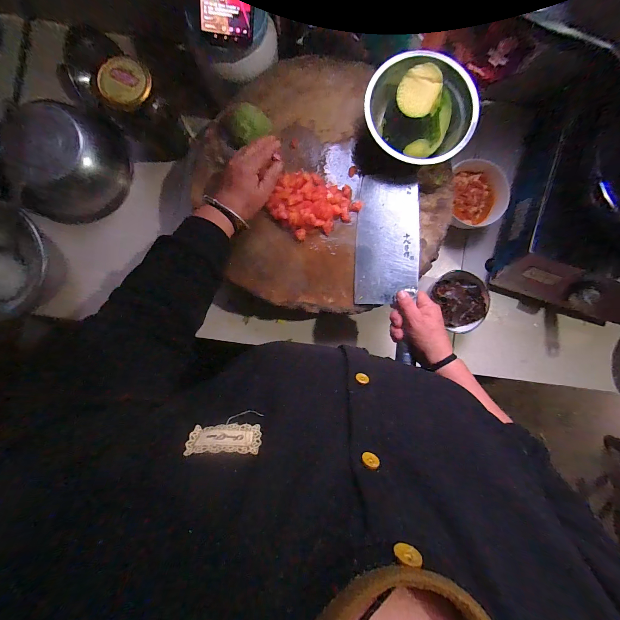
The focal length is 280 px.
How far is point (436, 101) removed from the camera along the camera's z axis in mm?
376

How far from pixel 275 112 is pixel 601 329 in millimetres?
751

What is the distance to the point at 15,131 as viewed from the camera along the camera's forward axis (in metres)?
0.443

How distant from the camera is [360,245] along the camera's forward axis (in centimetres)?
45.6

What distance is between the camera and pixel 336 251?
1.505 feet

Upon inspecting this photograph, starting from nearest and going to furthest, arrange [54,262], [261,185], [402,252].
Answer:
[261,185], [402,252], [54,262]

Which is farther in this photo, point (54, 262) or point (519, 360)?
point (519, 360)

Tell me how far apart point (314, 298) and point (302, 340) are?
0.466 ft

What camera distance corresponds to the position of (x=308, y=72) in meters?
0.458

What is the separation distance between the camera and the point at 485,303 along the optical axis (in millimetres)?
522

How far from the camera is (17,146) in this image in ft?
1.473

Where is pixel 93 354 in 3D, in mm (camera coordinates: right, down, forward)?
(-239, 49, 310)

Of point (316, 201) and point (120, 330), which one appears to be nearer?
point (120, 330)

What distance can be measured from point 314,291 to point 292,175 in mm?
185

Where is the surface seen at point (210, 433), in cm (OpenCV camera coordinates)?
(-6.8, 8.4, 19.1)

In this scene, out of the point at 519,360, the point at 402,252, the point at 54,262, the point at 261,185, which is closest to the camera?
the point at 261,185

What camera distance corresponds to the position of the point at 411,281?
0.430 meters

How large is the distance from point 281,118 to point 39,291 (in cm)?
55.1

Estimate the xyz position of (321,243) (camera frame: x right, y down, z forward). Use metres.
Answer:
(0.019, -0.108, 0.457)

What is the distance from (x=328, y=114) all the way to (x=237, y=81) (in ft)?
0.485

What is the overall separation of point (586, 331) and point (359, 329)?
0.467m

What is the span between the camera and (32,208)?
1.588ft

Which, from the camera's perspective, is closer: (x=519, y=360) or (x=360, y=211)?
(x=360, y=211)
